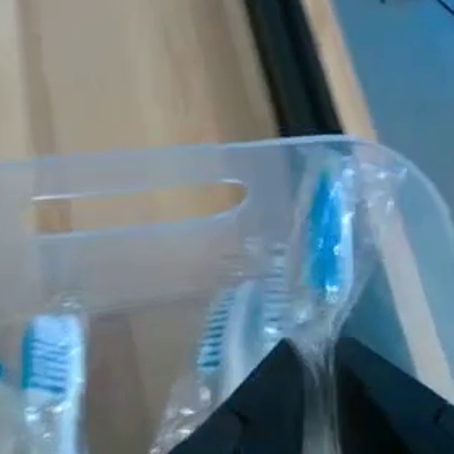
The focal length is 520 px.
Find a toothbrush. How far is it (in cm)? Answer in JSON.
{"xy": [54, 336], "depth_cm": 15.0}
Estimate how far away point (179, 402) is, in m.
0.17
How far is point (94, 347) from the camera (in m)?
0.17
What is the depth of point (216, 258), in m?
0.19
